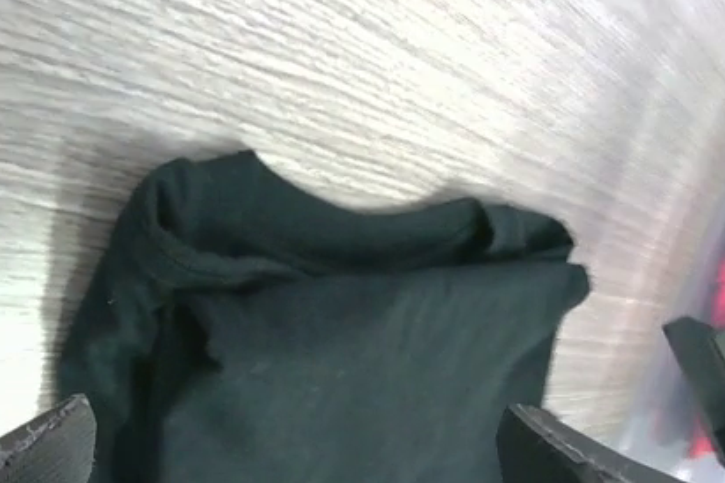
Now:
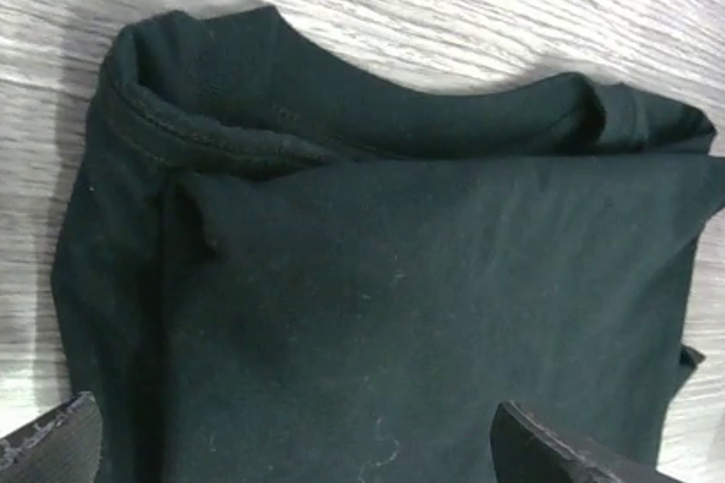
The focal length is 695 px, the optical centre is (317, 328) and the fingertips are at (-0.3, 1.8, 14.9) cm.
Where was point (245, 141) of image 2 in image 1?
[234, 268]
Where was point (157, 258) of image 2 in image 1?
[153, 353]
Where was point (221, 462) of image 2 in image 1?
out of view
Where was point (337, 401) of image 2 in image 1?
[282, 468]
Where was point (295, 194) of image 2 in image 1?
[267, 310]
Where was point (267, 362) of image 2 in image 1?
[235, 440]
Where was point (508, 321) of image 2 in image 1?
[413, 399]
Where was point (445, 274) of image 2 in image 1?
[373, 367]
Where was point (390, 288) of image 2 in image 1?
[334, 381]
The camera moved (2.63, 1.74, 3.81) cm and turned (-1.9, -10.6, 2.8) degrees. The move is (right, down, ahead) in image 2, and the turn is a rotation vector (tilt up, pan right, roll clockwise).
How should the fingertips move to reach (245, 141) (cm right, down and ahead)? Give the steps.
In image 1: (234, 268)
Lens distortion: small
With the camera's turn undone = (234, 268) rotated by (1.9, 10.6, -2.8) degrees = (360, 246)
Parallax in x = 360 - 245 = 115 px
Pixels from centre = 360 - 317 = 43 px
Depth = (focal length * move right - pixels from centre * move ahead) / parallax = (695 * 2.63 - 43 * 3.81) / 115 = (1827.85 - 163.83) / 115 = 1664.02 / 115 = 14.5 cm
Right of the camera = (x - centre x) * depth / focal length = (245 - 317) * 14.5 / 695 = -1.5 cm
Down from the camera = (y - centre y) * depth / focal length = (141 - 328) * 14.5 / 695 = -3.9 cm
From the fingertips = (right, down, depth) - fingertips = (-1.5, -3.9, 14.5) - (-0.3, 1.8, 14.9) = (-1.2, -5.7, -0.4) cm
Between the fingers? no
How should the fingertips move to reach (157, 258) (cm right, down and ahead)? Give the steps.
In image 1: (153, 353)
Lens distortion: small
With the camera's turn undone = (153, 353) rotated by (1.9, 10.6, -2.8) degrees = (285, 334)
Parallax in x = 285 - 157 = 128 px
Pixels from centre = 285 - 317 = -32 px
Depth = (focal length * move right - pixels from centre * move ahead) / parallax = (695 * 2.63 - (-32) * 3.81) / 128 = (1827.85 - (-121.92)) / 128 = 1949.77 / 128 = 15.2 cm
Right of the camera = (x - centre x) * depth / focal length = (157 - 317) * 15.2 / 695 = -3.5 cm
Down from the camera = (y - centre y) * depth / focal length = (258 - 328) * 15.2 / 695 = -1.5 cm
From the fingertips = (right, down, depth) - fingertips = (-3.5, -1.5, 15.2) - (-0.3, 1.8, 14.9) = (-3.2, -3.3, 0.3) cm
Between the fingers? no
